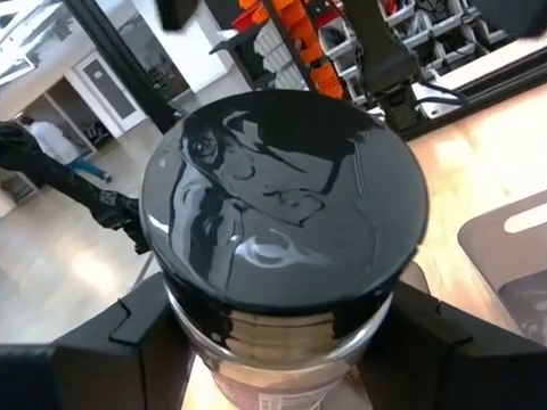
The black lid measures 4.3 centimetres across.
